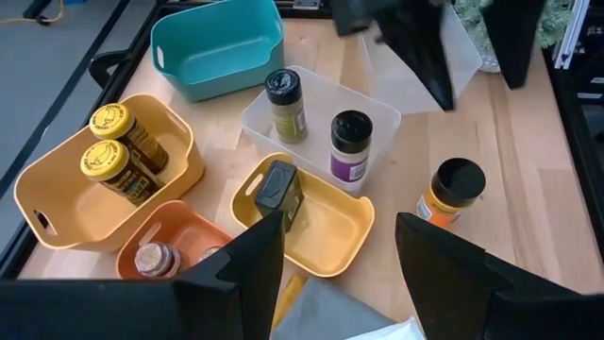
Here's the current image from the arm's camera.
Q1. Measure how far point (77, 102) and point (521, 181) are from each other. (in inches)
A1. 84.2 in.

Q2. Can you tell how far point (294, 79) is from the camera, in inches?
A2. 14.8 in.

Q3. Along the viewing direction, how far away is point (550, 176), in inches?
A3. 15.8 in.

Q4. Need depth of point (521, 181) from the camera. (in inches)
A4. 15.8 in.

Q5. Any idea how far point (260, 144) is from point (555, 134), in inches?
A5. 16.5 in.

